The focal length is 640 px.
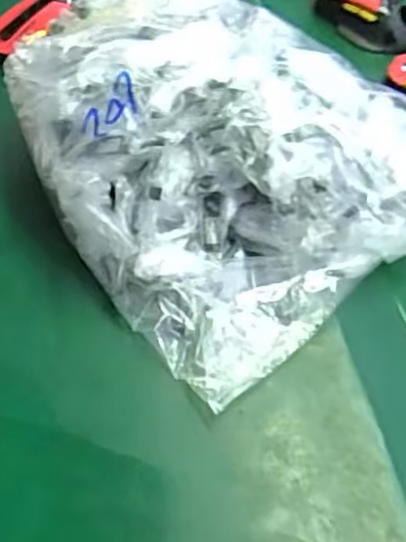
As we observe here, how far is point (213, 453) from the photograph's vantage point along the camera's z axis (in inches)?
15.76

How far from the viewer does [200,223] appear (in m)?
0.457

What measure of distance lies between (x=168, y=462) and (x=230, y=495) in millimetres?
41

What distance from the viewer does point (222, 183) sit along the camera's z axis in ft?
1.498

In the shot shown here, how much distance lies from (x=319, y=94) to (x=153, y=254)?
16.2cm

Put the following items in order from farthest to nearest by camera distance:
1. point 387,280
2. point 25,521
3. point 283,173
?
point 387,280, point 283,173, point 25,521

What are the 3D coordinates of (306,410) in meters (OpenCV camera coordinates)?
(0.065, 0.088, 0.423)

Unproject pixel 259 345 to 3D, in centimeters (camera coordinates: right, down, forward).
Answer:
(3.7, 4.9, 44.1)

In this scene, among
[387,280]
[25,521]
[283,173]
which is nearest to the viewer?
[25,521]

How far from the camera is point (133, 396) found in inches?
16.46

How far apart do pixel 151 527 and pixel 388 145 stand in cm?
29.5

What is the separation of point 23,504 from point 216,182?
0.241 m

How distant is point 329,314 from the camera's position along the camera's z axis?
452mm

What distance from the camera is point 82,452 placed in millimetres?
390

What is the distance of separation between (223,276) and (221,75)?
0.137 metres

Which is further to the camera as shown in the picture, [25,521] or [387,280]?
[387,280]

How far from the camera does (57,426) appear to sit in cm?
39.6

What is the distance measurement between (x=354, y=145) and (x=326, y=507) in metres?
0.233

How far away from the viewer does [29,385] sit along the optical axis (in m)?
0.408

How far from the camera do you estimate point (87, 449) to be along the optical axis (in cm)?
39.1

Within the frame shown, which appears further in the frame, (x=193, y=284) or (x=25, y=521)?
(x=193, y=284)

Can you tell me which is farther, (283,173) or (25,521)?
(283,173)

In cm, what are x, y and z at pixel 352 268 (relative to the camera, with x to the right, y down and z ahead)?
(10.3, -0.3, 45.5)
